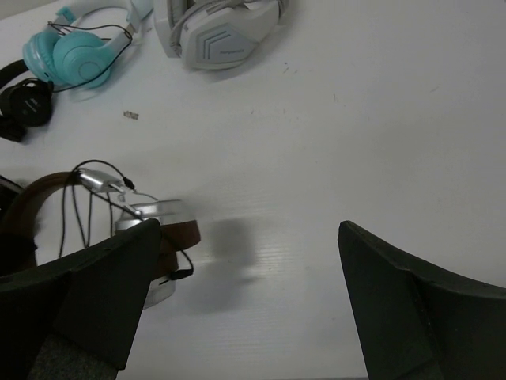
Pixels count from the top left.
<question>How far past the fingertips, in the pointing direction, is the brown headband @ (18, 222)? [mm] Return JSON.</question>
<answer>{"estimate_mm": 97}</answer>
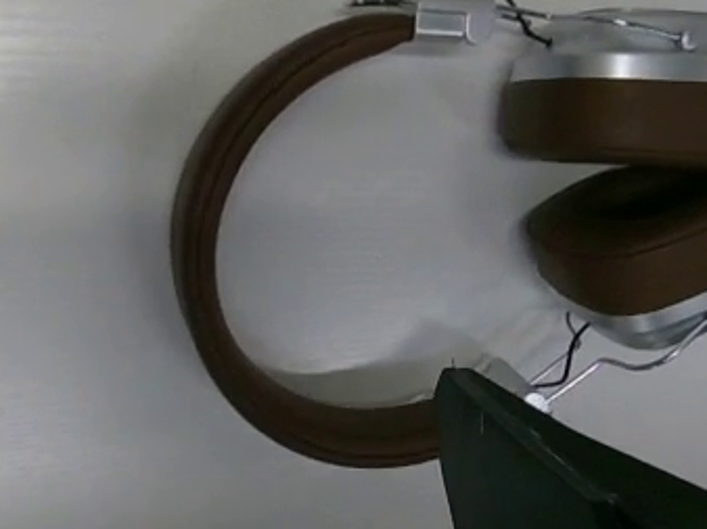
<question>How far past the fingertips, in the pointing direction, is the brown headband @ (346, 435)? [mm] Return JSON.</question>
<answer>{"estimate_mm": 60}</answer>
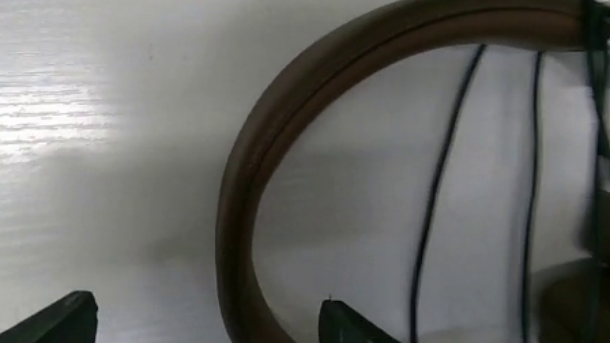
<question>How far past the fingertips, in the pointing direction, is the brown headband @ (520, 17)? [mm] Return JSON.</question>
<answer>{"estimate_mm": 54}</answer>
